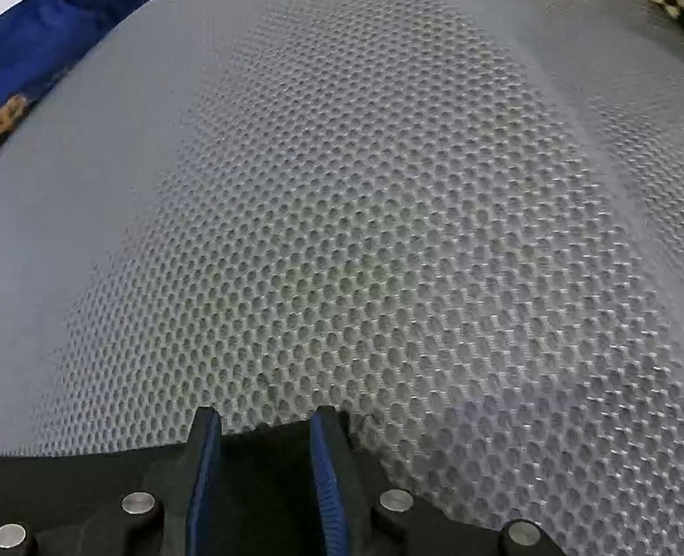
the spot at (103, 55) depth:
27 centimetres.
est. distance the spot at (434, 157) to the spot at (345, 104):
5 centimetres.
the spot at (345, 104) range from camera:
16 centimetres.
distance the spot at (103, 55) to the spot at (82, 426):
28 centimetres.
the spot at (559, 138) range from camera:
13 centimetres.
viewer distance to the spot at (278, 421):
13 centimetres.
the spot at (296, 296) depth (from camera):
14 centimetres.
